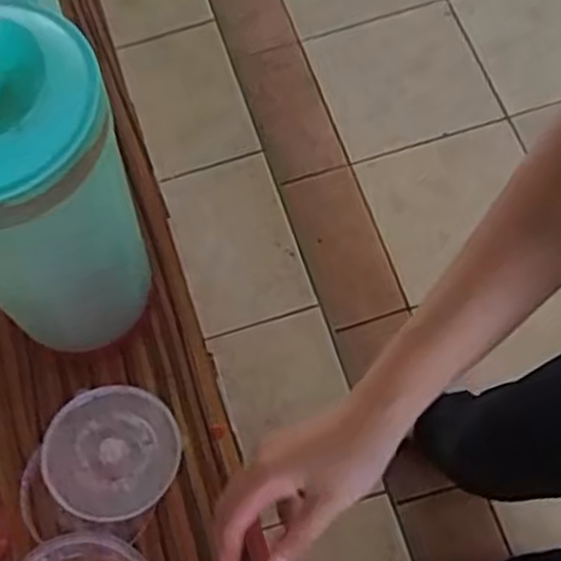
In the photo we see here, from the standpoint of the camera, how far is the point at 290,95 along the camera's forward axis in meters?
1.55

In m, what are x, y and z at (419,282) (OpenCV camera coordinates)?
(0.237, 0.006, 1.406)

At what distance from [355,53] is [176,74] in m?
0.36

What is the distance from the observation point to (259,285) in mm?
1283

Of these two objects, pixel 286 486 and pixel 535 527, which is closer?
pixel 286 486

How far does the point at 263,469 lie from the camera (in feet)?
1.43

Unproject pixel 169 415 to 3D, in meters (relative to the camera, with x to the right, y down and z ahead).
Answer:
(-0.077, 0.094, 0.546)

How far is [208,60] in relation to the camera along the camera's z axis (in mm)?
1528

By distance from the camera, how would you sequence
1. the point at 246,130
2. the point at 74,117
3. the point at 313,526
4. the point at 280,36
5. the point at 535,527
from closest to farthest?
the point at 74,117 → the point at 313,526 → the point at 535,527 → the point at 246,130 → the point at 280,36

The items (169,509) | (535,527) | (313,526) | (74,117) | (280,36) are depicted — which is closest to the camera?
(74,117)

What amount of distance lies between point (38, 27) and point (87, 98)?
4.8 cm

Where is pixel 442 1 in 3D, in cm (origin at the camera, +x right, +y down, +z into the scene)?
(31.5, -54.5, 166.6)

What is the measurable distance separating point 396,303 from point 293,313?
218mm

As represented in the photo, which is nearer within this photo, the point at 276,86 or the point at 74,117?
the point at 74,117

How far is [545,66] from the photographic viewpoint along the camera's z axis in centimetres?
156.4

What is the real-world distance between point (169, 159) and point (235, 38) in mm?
353

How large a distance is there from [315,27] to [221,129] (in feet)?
1.18

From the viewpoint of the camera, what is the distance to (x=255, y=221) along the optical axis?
1.36 metres

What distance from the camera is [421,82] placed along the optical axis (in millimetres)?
1553

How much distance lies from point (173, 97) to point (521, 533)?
0.93 meters

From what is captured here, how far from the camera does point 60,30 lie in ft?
1.32

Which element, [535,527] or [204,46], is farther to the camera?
[204,46]

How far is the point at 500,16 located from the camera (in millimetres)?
1621
